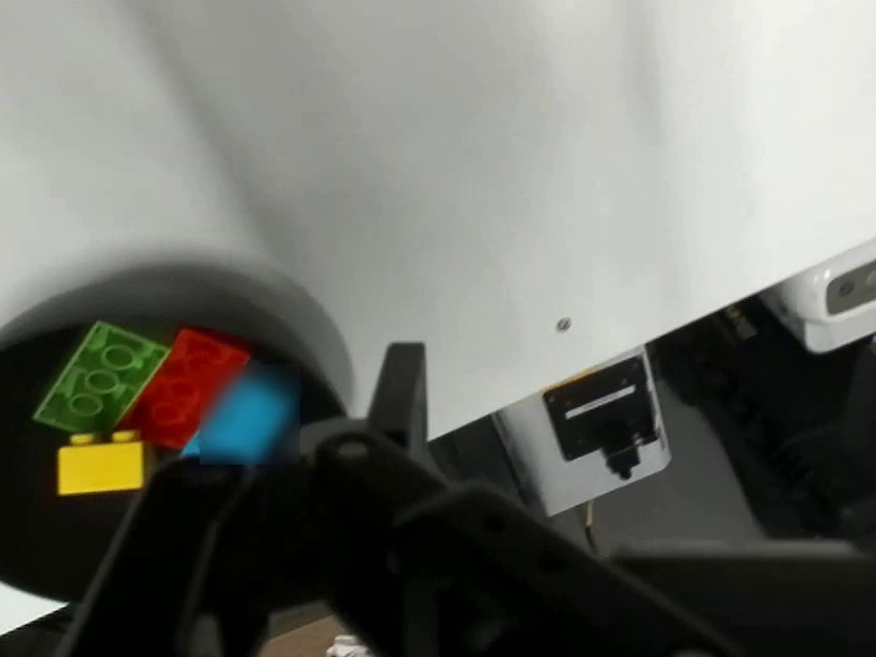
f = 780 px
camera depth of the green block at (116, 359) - 328 mm
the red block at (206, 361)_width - 27 mm
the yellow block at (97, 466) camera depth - 341 mm
